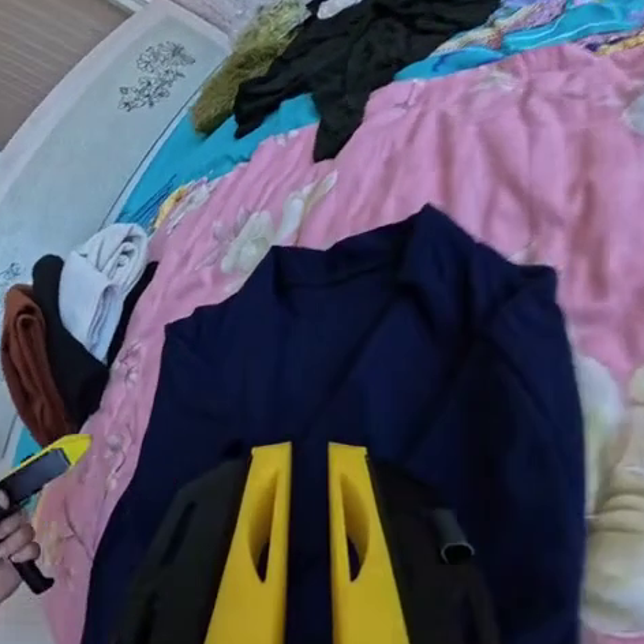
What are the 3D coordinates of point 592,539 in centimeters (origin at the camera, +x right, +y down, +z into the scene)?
(10.7, 7.3, 10.8)

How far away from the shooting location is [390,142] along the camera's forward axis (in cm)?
31.2

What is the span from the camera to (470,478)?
14.6 centimetres

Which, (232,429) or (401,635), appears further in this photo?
(232,429)

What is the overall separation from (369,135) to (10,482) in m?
0.438

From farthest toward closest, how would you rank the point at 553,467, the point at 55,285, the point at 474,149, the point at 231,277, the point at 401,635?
the point at 55,285
the point at 231,277
the point at 474,149
the point at 553,467
the point at 401,635

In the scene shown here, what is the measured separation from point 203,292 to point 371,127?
23.7 centimetres

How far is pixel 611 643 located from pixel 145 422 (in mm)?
422

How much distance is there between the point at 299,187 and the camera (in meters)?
0.386

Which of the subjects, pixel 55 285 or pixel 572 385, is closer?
pixel 572 385

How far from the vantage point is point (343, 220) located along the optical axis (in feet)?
0.990

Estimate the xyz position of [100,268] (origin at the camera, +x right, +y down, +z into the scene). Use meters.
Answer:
(-0.332, -0.101, 0.538)

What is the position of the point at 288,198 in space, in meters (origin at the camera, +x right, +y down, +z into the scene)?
(-0.032, -0.126, 0.387)

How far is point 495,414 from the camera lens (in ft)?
0.492

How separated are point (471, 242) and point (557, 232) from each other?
0.156 ft

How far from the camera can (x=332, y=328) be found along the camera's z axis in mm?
254

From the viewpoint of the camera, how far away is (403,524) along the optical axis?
0.078m

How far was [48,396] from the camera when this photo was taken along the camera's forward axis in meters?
0.488

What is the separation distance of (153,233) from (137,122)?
2.353ft

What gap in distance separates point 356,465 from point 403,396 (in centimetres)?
9.5

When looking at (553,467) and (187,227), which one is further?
(187,227)

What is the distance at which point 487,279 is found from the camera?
0.183 metres

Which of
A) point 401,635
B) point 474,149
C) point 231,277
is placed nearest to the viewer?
point 401,635
